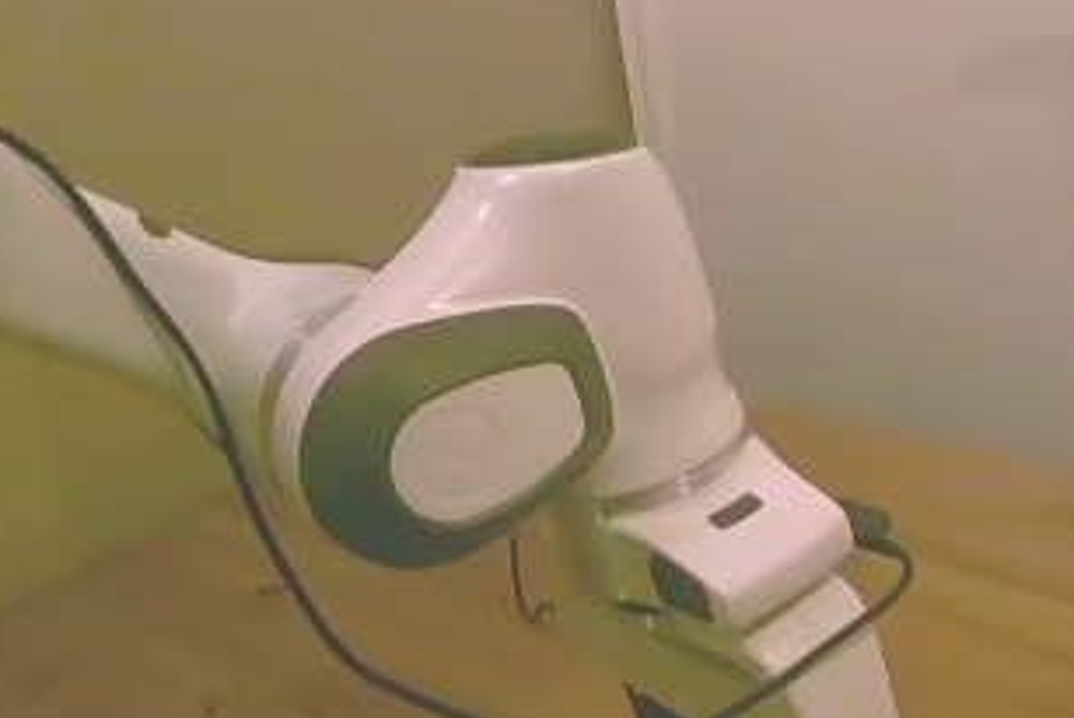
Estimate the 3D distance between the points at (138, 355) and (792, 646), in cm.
26.7
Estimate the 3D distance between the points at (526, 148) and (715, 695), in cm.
23.2
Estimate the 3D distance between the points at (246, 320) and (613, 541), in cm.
16.7
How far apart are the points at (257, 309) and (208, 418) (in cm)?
4.7
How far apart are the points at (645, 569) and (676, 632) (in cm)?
6.2
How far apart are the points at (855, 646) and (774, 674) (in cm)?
3.3
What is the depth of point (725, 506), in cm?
51.9
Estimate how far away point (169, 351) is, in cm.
52.4
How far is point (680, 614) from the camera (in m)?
0.521
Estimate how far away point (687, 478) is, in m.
0.519
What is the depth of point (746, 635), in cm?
49.3
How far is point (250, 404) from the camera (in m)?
0.502
